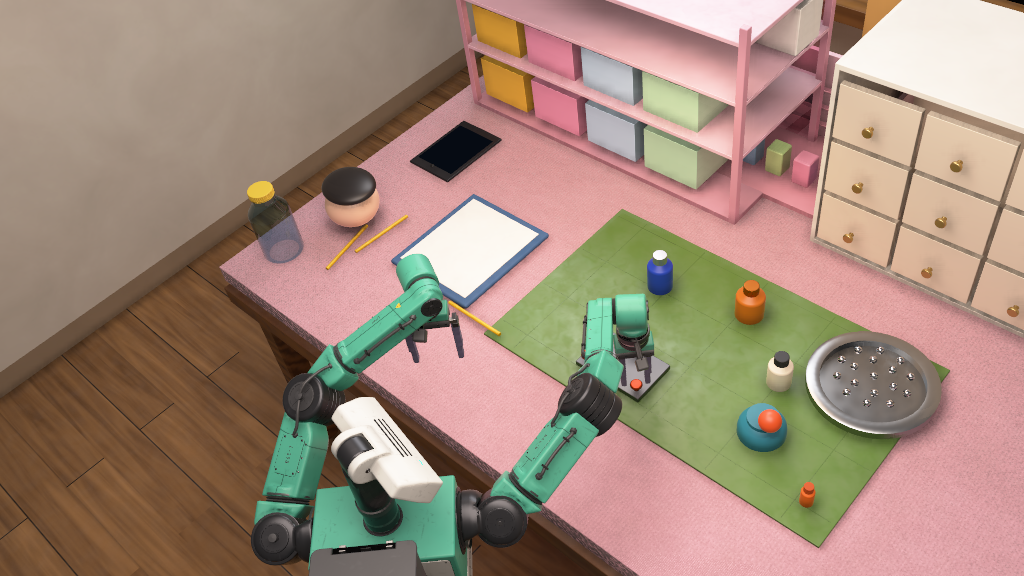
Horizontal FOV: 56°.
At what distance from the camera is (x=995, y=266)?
2.079 m

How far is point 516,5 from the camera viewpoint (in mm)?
2634

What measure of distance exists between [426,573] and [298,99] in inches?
103.11

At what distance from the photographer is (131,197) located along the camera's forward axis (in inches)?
136.80

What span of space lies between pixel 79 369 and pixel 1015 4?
3.341 m

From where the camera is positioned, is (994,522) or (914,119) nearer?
(994,522)

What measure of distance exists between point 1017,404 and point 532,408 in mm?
1025

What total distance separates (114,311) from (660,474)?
2433mm

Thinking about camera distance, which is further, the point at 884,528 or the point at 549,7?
the point at 549,7

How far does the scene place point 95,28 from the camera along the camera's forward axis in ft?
10.175

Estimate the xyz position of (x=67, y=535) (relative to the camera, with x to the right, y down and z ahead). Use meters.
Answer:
(-1.381, 0.769, 3.016)

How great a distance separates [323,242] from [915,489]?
5.192ft

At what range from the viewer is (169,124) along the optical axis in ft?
11.348

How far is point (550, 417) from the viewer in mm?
2157

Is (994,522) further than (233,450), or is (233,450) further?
(233,450)

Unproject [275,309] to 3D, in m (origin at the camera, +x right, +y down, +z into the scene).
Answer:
(-0.608, 0.055, 2.496)

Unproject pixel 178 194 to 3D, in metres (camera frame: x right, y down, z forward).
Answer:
(-1.243, -0.349, 3.620)

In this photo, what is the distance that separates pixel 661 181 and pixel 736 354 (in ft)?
2.013

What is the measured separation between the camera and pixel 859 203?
2.235 meters

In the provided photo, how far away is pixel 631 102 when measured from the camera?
2528 millimetres

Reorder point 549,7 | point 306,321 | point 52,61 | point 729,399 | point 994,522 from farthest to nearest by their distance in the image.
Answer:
point 52,61
point 549,7
point 306,321
point 729,399
point 994,522

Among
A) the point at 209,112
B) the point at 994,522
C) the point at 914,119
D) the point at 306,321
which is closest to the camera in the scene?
the point at 994,522

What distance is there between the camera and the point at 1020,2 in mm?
2968
